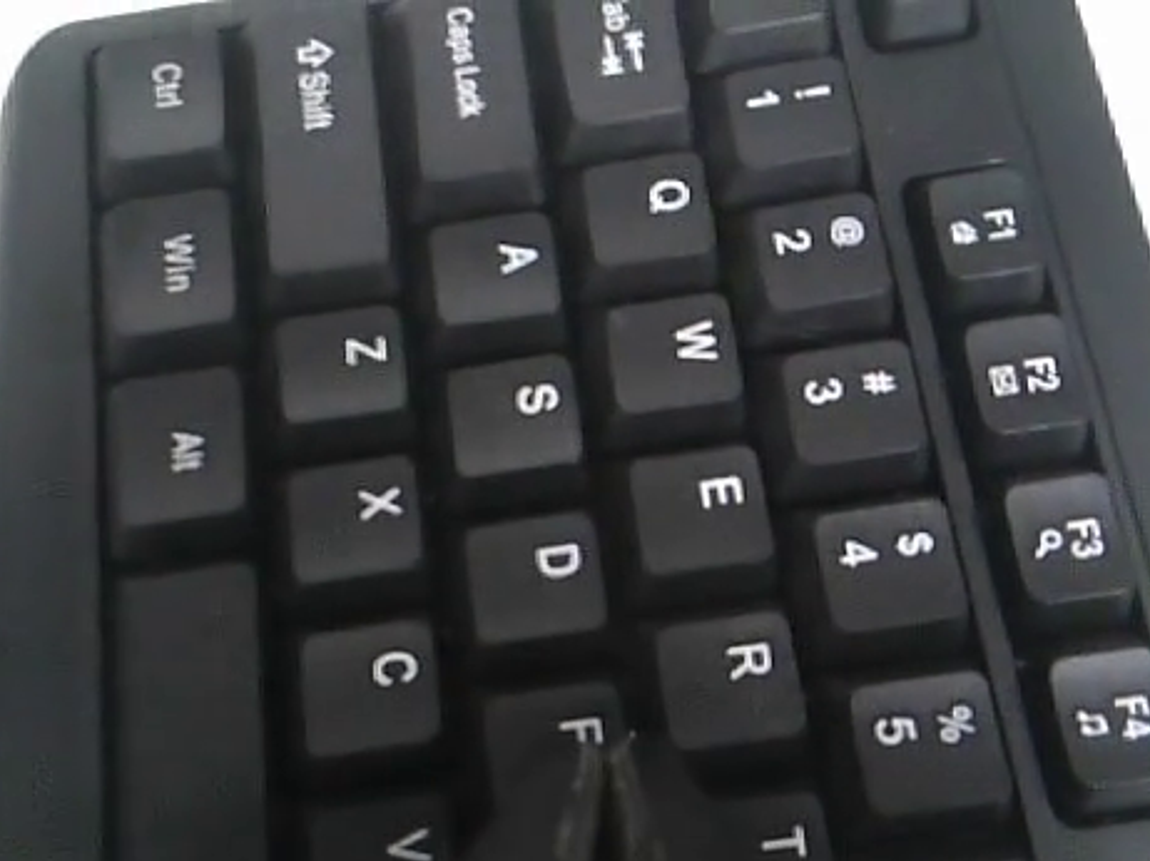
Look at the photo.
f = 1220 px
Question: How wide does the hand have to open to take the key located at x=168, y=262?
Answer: 1.7cm

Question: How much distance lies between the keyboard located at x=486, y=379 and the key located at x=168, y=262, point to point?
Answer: 4.2cm

